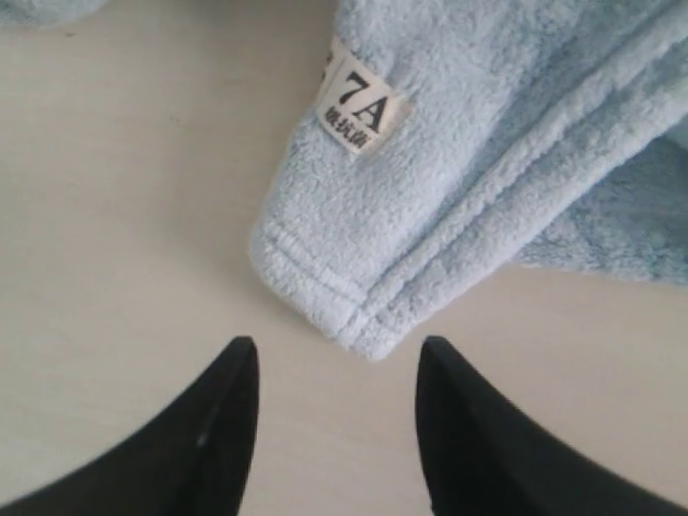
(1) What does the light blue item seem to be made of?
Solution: It seems to be made of soft, fluffy fabric, like towel cloth.
(2) Judging by depth only, is the tag near column 358, row 109 nearer to the viewer than the spot at column 476, row 432? Write 1 for yes and 0 for no.
Solution: 0
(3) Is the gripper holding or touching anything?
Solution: No, the gripper's fingers are open and nothing appears to be held between them.
(4) I need the depth offset of the spot at column 80, row 50 relative to the spot at column 548, row 488, please. Answer in centimeters. Tell me briefly.
Solution: Approximately 12.7 cm.
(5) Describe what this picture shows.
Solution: A light blue fluffy cloth with a small label reading 7A lies on a pale flat surface, with two dark gripper fingers at the bottom of the view.
(6) Give the depth of the spot at column 674, row 279 relative to the camera. Answer in centimeters. Tell me briefly.
Solution: Somewhere near 15.9 cm.
